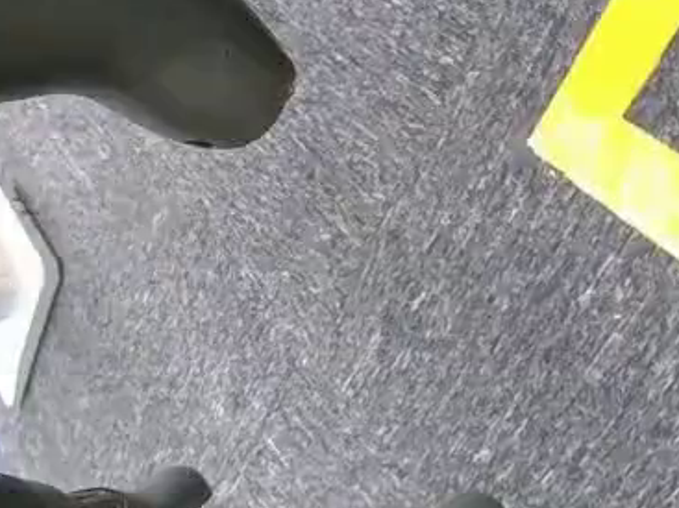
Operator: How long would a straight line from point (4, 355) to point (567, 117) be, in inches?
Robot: The estimated distance from point (567, 117) to point (4, 355) is 37.7 in.
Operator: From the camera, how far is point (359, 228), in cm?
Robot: In this image, the depth of point (359, 228) is roughly 76.1 cm.
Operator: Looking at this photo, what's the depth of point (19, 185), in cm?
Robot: Measured from the camera, point (19, 185) is 120.4 cm away.
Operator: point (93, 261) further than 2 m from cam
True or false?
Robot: False.
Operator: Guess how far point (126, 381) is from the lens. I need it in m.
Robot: The distance between the lens and point (126, 381) is 1.028 m.
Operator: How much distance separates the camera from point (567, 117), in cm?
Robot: In this image, the depth of point (567, 117) is roughly 62.4 cm.
